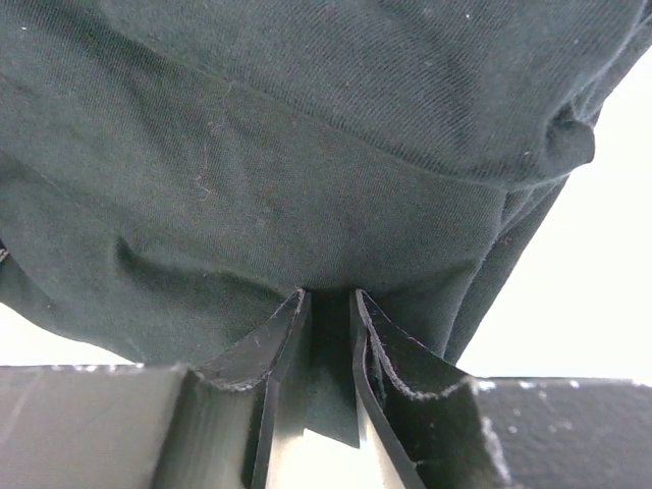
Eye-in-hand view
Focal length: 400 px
The depth of the black t-shirt at [307, 133] is 4.6 in.
Relative to the camera, the point at [568, 434] sits at a depth of 1.2 in.
In camera coordinates, the point at [15, 229] has a depth of 6.9 in.
From the viewpoint of this photo, the point at [218, 241] is 5.4 in away.
The distance from the camera to the point at [632, 357] exceeds that to the point at [576, 144] by 1.5 in.
Measured from the camera, the point at [607, 351] is 5.5 in away.
From the point at [607, 351] to the black t-shirt at [307, 133] it is 5.1 in.
From the lens, the point at [279, 453] is about 3.2 in away.
